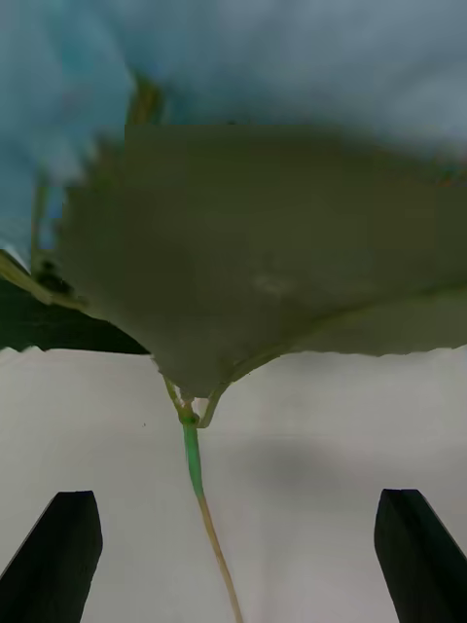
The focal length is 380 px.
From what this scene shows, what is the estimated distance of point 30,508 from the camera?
0.716ft

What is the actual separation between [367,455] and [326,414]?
0.89 inches

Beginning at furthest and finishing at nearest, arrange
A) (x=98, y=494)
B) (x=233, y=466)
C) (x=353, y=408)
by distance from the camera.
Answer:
(x=98, y=494), (x=233, y=466), (x=353, y=408)

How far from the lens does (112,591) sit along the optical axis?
223 mm

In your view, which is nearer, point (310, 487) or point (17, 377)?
point (310, 487)

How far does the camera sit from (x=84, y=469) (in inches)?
7.64

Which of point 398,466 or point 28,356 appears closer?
point 398,466

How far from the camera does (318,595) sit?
17.8 centimetres

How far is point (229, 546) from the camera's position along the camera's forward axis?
0.601ft

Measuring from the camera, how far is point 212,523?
18.1 centimetres

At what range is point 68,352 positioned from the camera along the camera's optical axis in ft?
0.562

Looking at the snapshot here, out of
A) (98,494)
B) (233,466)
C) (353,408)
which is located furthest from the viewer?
(98,494)

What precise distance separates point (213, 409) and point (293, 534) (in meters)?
0.070

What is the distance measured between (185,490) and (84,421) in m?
0.058

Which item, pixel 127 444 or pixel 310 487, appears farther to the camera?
pixel 127 444

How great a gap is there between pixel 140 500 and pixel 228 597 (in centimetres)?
6.9

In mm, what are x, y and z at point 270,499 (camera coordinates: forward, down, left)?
(166, 82, -19)

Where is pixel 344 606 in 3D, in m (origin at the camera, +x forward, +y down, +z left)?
(0.175, 0.136, -0.054)

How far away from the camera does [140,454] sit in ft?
0.589

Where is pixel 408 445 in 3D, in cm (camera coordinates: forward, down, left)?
(14.0, 4.9, -6.6)

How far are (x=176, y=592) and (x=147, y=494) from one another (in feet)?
0.218

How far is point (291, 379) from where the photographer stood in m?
0.144

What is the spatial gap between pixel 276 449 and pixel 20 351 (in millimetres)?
126
